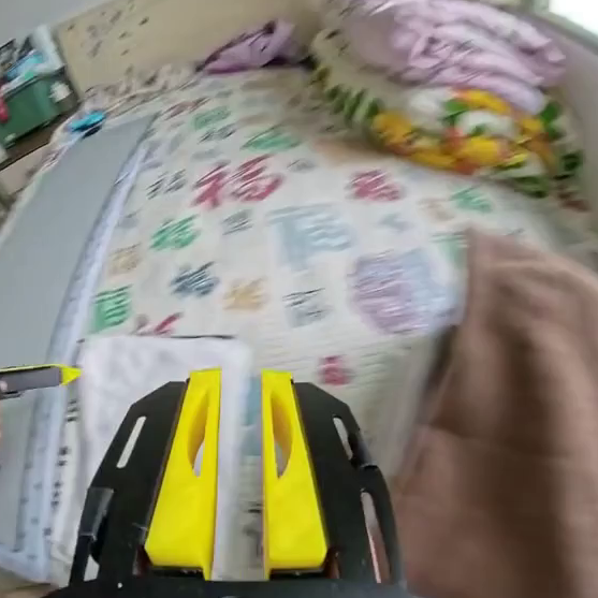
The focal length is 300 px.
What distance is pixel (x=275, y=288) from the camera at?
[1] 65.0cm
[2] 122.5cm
1
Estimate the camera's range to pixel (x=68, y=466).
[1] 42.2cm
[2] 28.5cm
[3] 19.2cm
1
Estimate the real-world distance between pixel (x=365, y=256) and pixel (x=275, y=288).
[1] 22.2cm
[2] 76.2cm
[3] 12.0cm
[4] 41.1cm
1
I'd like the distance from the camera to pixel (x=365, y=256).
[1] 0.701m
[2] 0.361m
1
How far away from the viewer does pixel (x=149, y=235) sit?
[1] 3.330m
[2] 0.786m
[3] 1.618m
2
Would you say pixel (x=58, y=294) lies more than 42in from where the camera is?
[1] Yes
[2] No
2
